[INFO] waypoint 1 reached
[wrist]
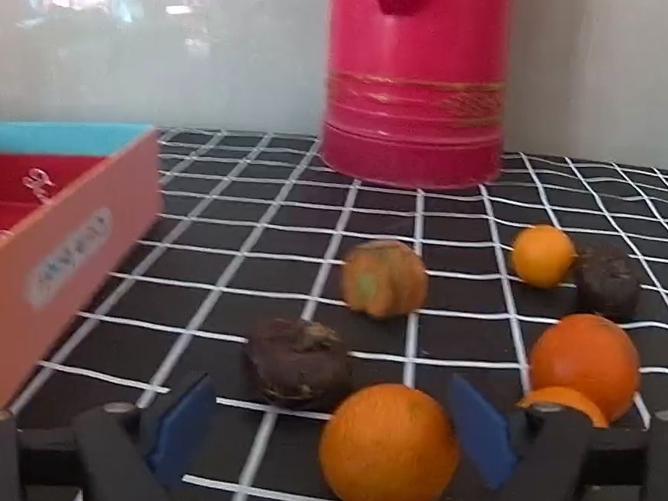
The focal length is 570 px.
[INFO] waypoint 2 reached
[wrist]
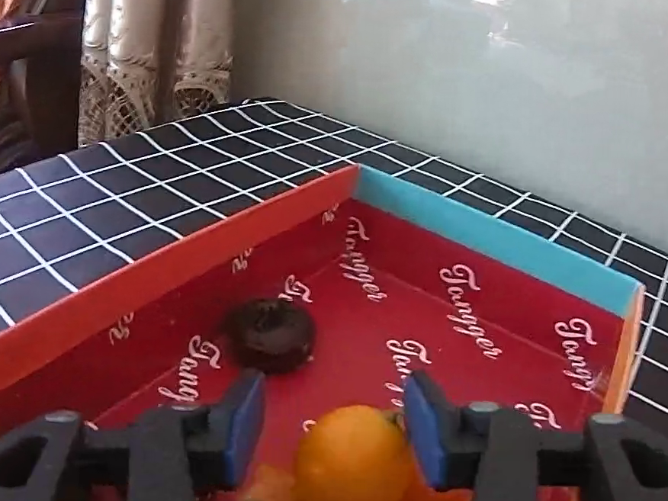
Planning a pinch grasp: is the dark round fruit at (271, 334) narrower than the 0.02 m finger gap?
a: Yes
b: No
b
